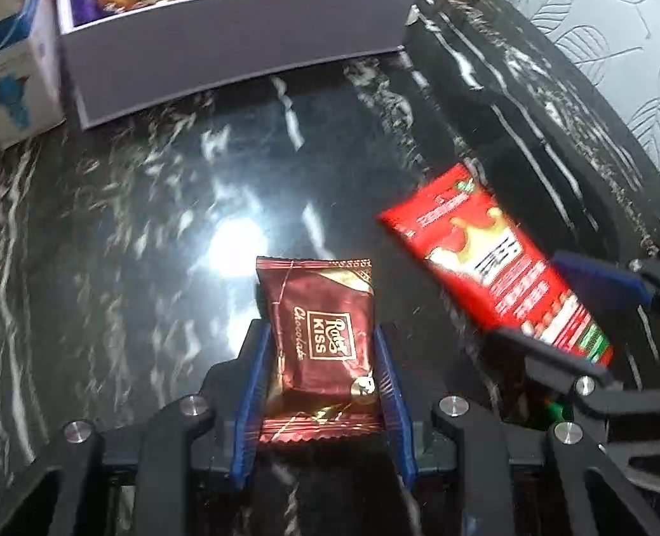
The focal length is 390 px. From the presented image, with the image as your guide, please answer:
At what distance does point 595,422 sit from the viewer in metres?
0.098

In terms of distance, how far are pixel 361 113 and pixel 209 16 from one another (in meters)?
0.099

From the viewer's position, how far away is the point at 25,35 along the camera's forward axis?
110 mm

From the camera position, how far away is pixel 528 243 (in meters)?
0.169

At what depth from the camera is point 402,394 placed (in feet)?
0.291

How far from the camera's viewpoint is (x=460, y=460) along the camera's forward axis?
66 millimetres

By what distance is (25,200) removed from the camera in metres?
0.140

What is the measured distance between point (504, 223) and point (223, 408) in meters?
0.151

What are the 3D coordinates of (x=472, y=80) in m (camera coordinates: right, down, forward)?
(0.108, -0.138, 0.254)

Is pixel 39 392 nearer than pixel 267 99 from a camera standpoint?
Yes

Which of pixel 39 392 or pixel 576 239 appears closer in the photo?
pixel 39 392

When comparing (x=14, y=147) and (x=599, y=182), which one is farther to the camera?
(x=599, y=182)

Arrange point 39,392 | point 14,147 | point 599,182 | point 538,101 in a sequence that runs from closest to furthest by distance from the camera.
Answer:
point 39,392, point 14,147, point 599,182, point 538,101

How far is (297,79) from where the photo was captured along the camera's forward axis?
0.211m

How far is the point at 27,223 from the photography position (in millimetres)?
136

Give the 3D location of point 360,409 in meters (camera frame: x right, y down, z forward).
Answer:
(0.009, 0.041, 0.109)

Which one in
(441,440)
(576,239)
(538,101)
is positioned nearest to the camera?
(441,440)

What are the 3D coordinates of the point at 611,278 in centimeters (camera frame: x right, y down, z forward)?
(12.8, 0.8, 14.5)

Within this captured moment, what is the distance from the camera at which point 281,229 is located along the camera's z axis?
0.532 feet

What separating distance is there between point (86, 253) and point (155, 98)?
0.093 m

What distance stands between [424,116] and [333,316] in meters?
0.155

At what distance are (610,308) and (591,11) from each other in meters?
0.446

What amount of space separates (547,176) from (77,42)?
0.896ft
